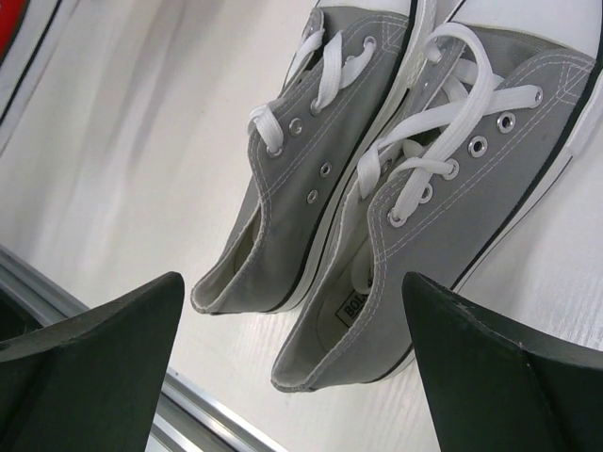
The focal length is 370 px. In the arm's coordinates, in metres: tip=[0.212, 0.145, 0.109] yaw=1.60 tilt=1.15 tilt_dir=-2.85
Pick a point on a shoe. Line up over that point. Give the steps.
Shoe: pixel (465, 160)
Going straight down, the gripper lands at: (334, 284)
Offset right in the picture ≈ 0.066 m
Offset up in the picture ≈ 0.053 m
Picture right, in the arm's axes = (cos(yaw), sin(yaw)) = (cos(1.60), sin(1.60)) = (-0.029, 1.000)
Picture up, in the arm's axes = (-sin(yaw), cos(yaw)) = (-1.000, -0.029)
Move = offset right × picture right + offset up × picture up = 0.066 × (-0.029, 1.000) + 0.053 × (-1.000, -0.029) = (-0.055, 0.064) m
New position = tip + move = (0.212, 0.145) + (-0.055, 0.064) = (0.157, 0.209) m
Distance to move = √((-0.055)² + 0.064²) = 0.084 m
Already lined up (within 0.02 m)? 0.084 ≥ 0.02, so no
